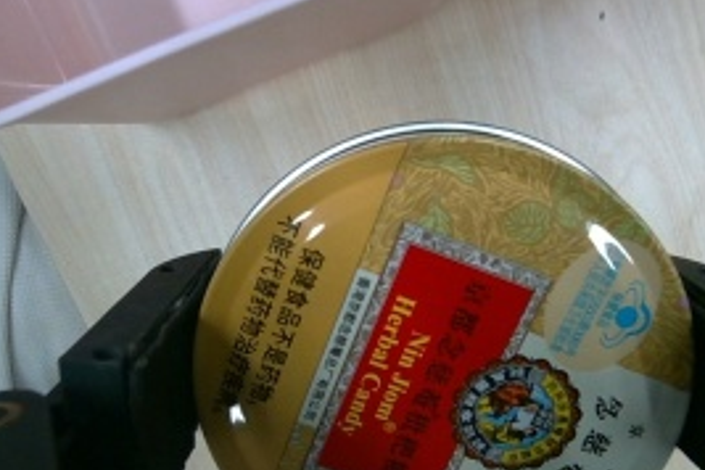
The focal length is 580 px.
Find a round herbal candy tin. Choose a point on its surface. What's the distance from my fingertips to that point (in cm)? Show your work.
Where the fingertips would meet: pixel (421, 280), depth ≈ 11.2 cm
Round herbal candy tin: pixel (444, 347), depth ≈ 6.7 cm
Ahead = object depth - fingertip depth = 6.7 - 11.2 = -4.5 cm
Right of the fingertips ≈ -0.1 cm
Down from the fingertips ≈ 0.5 cm
Straight-line distance = √(ahead² + right² + down²) = √((-4.5)² + (-0.1)² + 0.5²) = 4.5 cm
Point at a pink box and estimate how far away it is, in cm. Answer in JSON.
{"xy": [6, 30], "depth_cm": 21.2}
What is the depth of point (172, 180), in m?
0.248
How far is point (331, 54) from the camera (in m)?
0.234
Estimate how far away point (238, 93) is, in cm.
24.2
